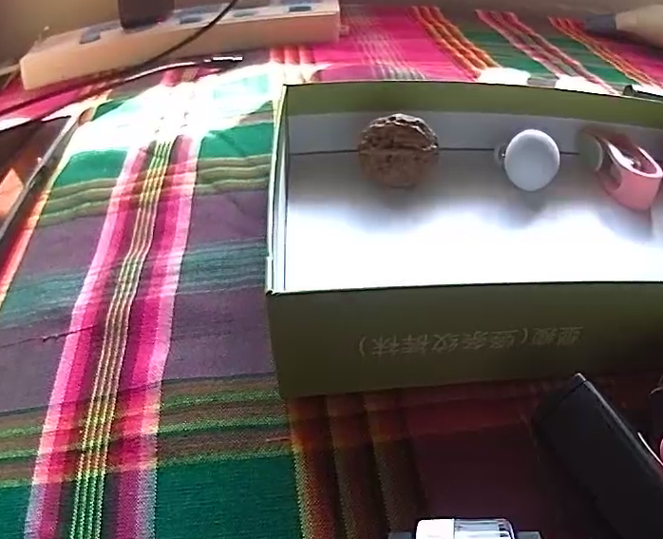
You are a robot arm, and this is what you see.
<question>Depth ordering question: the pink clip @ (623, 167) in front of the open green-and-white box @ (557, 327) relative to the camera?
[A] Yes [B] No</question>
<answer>[B]</answer>
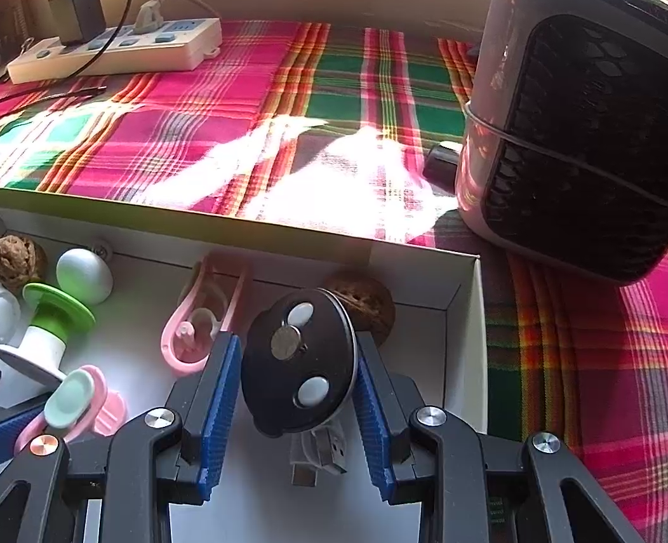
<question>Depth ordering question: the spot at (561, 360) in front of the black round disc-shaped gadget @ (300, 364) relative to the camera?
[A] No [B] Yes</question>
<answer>[A]</answer>
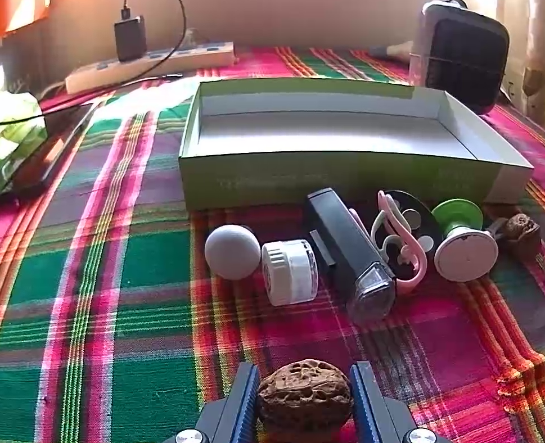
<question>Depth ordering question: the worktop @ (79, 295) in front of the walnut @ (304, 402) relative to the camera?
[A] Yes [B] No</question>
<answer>[B]</answer>
